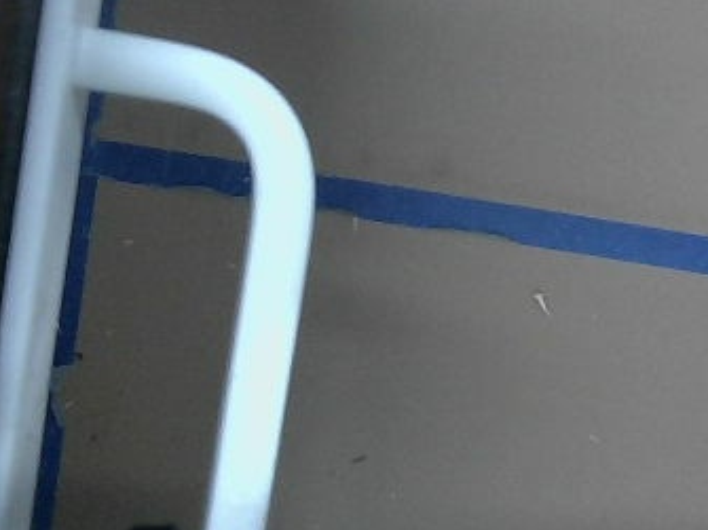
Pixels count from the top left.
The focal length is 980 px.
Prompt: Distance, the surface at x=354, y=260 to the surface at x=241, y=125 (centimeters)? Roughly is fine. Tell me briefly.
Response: The surface at x=354, y=260 and the surface at x=241, y=125 sit about 14cm from each other.

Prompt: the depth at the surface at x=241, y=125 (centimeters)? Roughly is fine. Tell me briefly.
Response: Looking through the camera, the surface at x=241, y=125 is about 12cm away.

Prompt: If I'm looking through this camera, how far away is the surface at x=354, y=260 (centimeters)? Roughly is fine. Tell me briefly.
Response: The camera is separated from the surface at x=354, y=260 by 26cm.

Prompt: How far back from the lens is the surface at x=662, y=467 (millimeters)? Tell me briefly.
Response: The surface at x=662, y=467 sits 262mm from the camera.

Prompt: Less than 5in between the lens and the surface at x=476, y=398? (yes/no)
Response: no

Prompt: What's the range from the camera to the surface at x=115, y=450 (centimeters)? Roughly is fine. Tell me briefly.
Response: The camera is separated from the surface at x=115, y=450 by 27cm.

